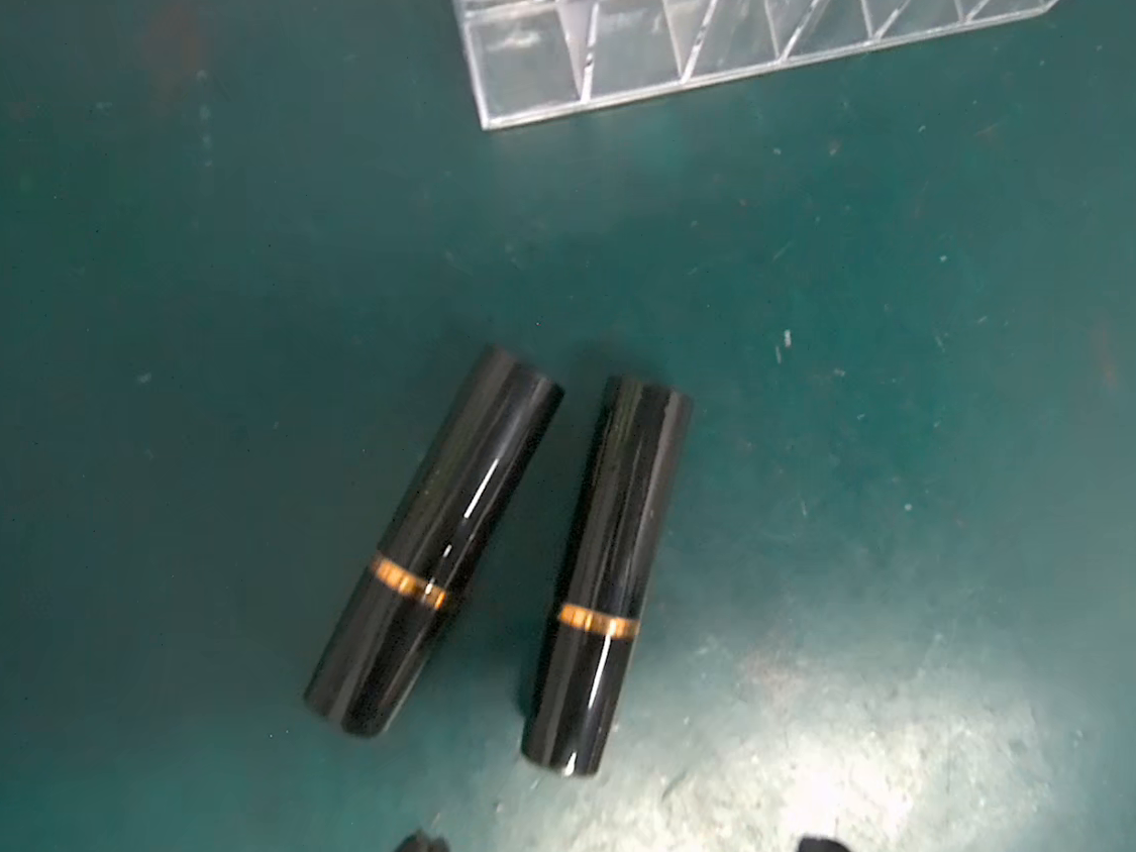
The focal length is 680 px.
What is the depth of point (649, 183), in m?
0.155
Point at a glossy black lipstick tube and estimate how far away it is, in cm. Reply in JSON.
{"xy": [422, 566], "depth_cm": 13.6}
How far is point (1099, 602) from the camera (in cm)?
17.1
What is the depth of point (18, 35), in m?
0.139
